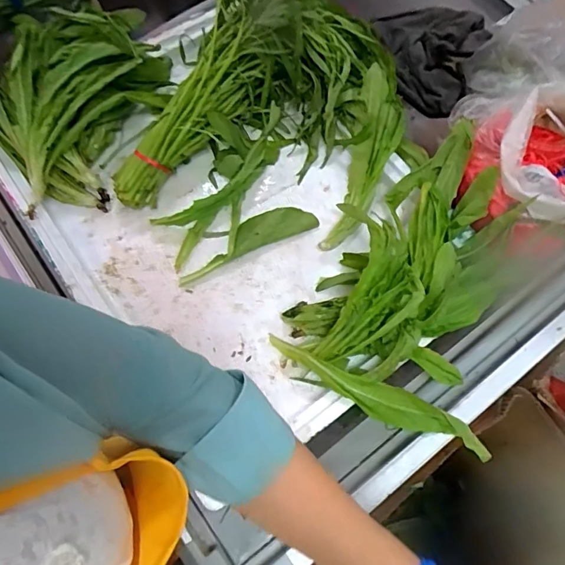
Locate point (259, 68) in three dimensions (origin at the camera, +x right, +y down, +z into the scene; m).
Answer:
(-0.031, -0.297, 0.657)

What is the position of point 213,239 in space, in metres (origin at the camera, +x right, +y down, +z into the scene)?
(-0.091, -0.057, 0.626)

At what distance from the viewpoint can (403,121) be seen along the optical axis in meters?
0.653

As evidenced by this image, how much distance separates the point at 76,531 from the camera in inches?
9.70

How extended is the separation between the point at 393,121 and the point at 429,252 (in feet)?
0.685

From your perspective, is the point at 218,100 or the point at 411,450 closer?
the point at 411,450

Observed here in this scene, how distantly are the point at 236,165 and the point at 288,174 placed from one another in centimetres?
7.5

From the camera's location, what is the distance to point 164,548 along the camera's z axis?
28.4cm

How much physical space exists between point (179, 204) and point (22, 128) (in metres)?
0.212

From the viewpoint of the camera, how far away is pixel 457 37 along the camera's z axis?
0.764m

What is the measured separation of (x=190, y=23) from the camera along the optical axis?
0.753m

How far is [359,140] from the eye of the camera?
0.652m

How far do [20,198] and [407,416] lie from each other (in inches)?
21.15

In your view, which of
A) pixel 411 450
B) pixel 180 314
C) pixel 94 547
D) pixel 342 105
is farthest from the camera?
pixel 342 105

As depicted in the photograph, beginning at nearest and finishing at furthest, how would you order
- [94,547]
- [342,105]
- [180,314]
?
[94,547] < [180,314] < [342,105]

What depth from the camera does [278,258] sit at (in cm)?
61.9

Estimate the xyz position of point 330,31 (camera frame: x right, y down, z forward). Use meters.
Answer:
(0.067, -0.351, 0.662)

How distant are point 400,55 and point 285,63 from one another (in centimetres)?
26.0

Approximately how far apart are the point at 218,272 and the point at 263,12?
0.364 meters

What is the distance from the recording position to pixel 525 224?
0.574 meters

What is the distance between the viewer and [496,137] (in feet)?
1.899

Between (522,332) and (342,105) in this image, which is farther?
(342,105)

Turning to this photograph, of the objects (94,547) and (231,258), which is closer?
(94,547)
